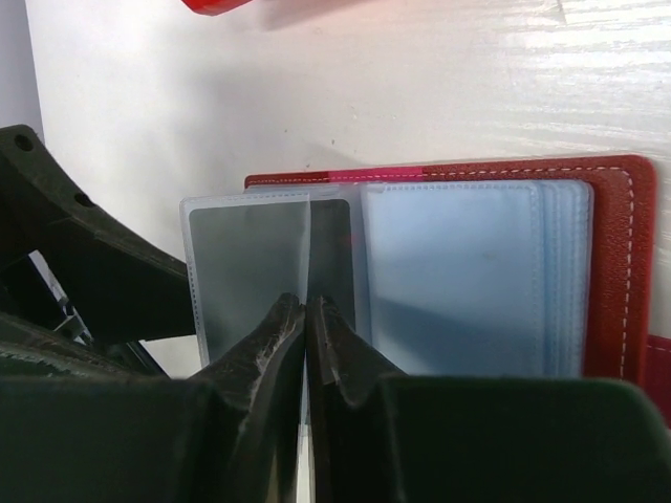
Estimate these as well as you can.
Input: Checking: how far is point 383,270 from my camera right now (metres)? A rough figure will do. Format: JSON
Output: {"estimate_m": 0.15}
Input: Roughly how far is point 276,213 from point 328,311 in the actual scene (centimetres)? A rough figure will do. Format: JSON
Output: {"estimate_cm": 5}
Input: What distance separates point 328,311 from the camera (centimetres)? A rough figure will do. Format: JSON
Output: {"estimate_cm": 12}
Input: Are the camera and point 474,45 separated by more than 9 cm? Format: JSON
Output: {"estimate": true}
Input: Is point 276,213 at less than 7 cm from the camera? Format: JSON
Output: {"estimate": false}
